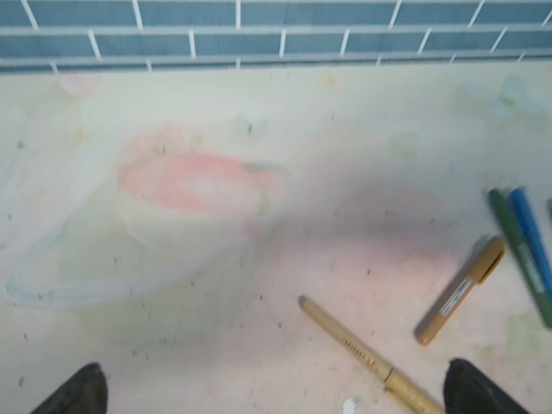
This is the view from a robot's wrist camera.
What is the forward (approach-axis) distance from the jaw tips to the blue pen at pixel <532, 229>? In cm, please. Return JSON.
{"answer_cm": 22.4}
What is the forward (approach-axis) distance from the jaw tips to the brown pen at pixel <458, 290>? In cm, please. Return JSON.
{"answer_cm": 17.0}
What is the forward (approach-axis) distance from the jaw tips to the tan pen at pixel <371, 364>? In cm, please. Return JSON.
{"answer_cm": 11.6}
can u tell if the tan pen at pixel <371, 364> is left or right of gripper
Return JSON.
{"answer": "right"}
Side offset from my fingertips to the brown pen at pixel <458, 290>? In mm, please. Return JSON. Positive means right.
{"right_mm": 170}
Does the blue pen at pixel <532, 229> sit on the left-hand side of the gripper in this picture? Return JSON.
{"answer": false}
